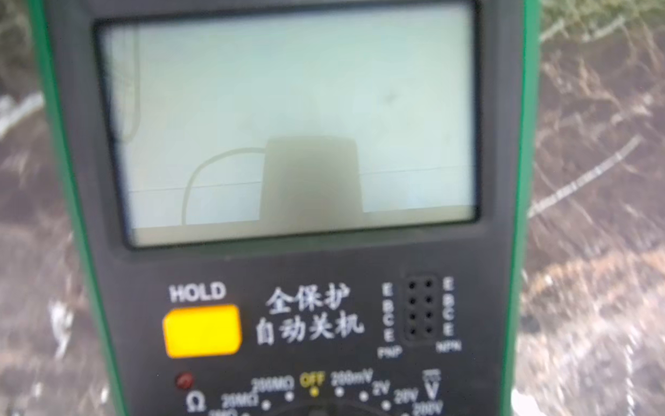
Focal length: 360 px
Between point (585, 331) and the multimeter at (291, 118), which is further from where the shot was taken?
Point (585, 331).
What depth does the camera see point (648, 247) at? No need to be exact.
Estimated at 130 millimetres.
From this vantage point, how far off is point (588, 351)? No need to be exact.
The camera is 132 millimetres from point (588, 351).
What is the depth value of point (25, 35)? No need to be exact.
About 96 millimetres.
